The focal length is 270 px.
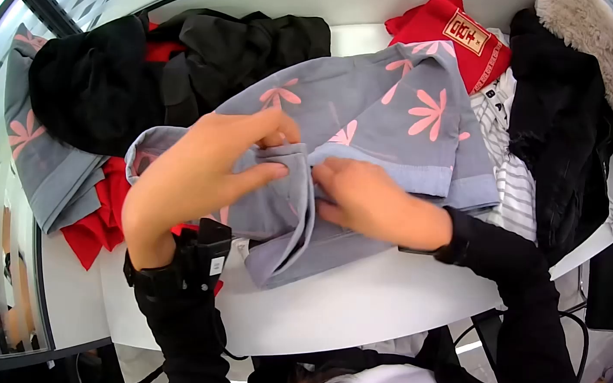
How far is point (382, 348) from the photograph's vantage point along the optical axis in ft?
1.055

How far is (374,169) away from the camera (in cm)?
25.7

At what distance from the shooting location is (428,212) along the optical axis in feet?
0.766

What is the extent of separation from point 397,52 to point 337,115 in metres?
0.147

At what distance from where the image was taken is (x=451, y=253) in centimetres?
22.6

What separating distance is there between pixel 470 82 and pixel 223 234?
15.46 inches

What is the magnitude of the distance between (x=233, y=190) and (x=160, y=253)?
0.072 m

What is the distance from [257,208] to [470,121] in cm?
29.5

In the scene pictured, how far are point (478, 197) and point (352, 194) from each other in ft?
0.568

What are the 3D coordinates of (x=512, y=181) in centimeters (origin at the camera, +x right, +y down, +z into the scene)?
(28.2, -1.5, 28.7)

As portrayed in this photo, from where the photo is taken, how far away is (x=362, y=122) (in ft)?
1.105

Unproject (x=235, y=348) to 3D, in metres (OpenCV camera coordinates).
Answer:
(-0.093, 0.198, 0.286)

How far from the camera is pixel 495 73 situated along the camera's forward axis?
12.32 inches

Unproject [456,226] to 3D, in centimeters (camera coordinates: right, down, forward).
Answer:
(14.3, 3.3, 22.4)

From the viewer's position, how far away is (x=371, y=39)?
373 millimetres

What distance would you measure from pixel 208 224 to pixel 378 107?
25.7 cm

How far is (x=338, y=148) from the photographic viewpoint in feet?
1.028

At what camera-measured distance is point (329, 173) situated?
0.265 meters
